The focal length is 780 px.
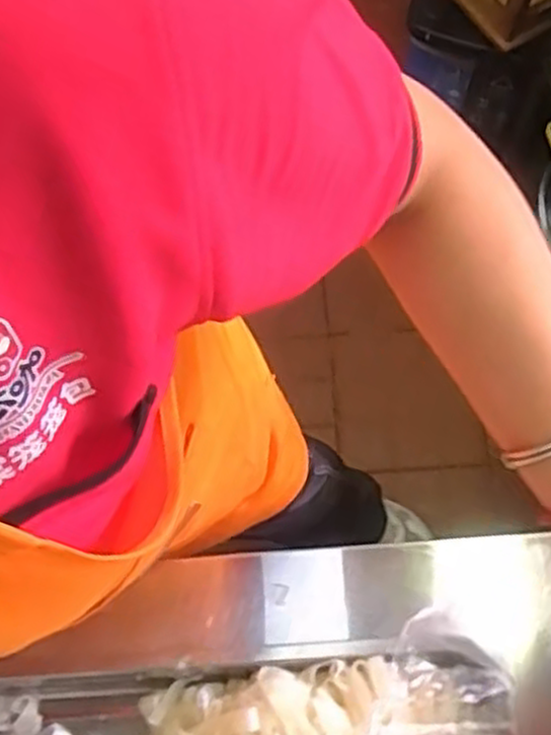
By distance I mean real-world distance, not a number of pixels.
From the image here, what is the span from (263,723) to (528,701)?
23.2 centimetres

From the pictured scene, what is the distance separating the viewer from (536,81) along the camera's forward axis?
1328 mm

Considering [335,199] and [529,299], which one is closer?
[335,199]

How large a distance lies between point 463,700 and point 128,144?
532 mm

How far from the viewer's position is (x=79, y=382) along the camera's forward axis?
0.259 m

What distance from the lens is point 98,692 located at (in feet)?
2.106

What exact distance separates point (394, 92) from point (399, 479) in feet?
4.059

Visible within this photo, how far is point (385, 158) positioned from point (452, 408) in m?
1.263

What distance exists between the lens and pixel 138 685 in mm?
642

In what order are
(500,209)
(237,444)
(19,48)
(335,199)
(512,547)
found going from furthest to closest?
(512,547)
(237,444)
(500,209)
(335,199)
(19,48)

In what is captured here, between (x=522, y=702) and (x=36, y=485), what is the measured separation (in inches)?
21.43

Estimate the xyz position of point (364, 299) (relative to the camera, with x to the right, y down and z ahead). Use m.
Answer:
(0.185, -0.142, 1.605)

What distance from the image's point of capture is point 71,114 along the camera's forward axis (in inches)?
7.30

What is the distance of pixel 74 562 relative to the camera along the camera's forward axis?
0.906 ft

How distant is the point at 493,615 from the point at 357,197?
0.496 m

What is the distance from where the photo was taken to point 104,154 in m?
0.197

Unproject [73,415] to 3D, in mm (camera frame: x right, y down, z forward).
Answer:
(-69, 16, 268)

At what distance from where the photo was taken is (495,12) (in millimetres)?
1348

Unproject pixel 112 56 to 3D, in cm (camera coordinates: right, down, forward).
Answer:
(-4.0, -7.6, 18.8)

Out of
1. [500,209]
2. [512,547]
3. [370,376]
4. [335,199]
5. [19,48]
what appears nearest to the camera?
[19,48]

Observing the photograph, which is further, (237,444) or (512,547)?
(512,547)

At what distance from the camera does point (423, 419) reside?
153.8 centimetres

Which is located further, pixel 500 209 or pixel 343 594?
pixel 343 594
